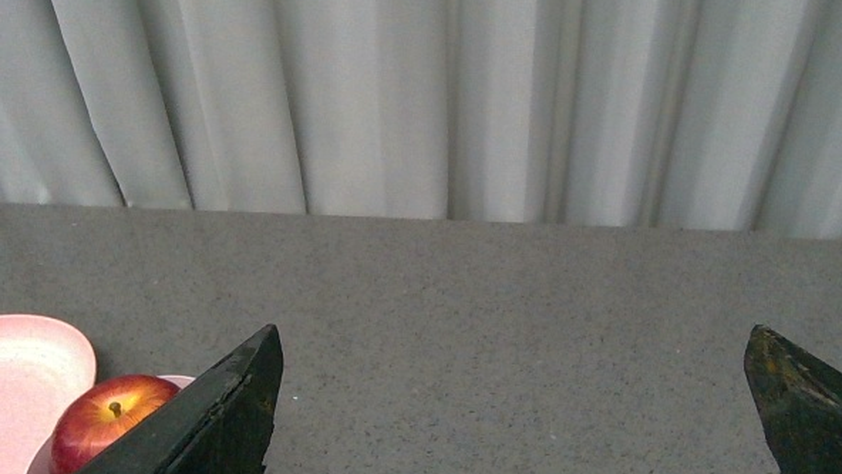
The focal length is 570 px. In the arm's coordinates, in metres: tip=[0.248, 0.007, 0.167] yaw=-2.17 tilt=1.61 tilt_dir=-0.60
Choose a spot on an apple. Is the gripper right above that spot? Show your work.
Apple: at (118, 403)
Where the gripper would land: below the image
Gap right in the image: about -0.209 m
Gap up in the image: about 0.161 m
Image right, in the arm's axes = (cos(yaw), sin(yaw)) = (cos(-2.17), sin(-2.17)) = (-0.564, -0.826)
Image up, in the arm's axes = (-sin(yaw), cos(yaw)) = (0.826, -0.564)
Move = gap right * image right + gap up * image up = -0.209 * (-0.564, -0.826) + 0.161 * (0.826, -0.564) = (0.251, 0.082) m
New position = tip + move = (0.248, 0.007) + (0.251, 0.082) = (0.499, 0.089) m
Length of the move = sqrt(0.251^2 + 0.082^2) = 0.264 m
Lined up (within 0.02 m)? 0.264 >= 0.02, so no
